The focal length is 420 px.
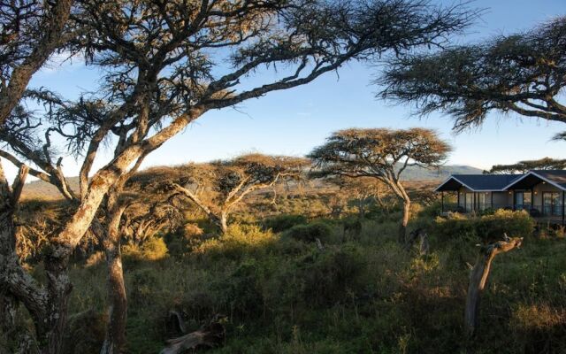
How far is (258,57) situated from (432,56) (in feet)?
14.2

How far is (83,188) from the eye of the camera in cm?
502

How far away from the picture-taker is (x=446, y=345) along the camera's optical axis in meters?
5.43

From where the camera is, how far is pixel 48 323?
395 centimetres

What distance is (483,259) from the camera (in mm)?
5363

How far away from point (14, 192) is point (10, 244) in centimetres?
51

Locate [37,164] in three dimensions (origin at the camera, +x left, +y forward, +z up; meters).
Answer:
(3.32, 5.63, 0.17)

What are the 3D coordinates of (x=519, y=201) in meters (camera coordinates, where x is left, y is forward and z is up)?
(-15.13, 26.58, -1.56)

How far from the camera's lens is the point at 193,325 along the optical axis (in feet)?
22.8

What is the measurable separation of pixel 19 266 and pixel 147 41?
384 centimetres

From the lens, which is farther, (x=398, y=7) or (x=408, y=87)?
(x=408, y=87)

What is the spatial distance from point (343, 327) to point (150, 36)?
535cm

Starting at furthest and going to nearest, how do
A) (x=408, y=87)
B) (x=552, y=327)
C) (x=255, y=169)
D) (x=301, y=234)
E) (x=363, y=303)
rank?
1. (x=255, y=169)
2. (x=301, y=234)
3. (x=408, y=87)
4. (x=363, y=303)
5. (x=552, y=327)

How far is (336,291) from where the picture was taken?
783 cm

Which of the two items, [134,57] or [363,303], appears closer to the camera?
[134,57]

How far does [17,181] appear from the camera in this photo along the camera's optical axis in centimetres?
418

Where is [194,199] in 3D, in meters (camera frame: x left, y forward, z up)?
(4.55, 21.30, -1.16)

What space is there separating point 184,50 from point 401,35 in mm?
3301

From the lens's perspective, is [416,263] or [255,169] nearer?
[416,263]

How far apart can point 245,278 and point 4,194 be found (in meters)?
4.51

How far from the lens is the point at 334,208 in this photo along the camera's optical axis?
41.1m

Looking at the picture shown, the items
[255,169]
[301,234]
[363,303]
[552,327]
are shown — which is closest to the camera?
[552,327]

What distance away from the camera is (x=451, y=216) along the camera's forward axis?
64.2 ft
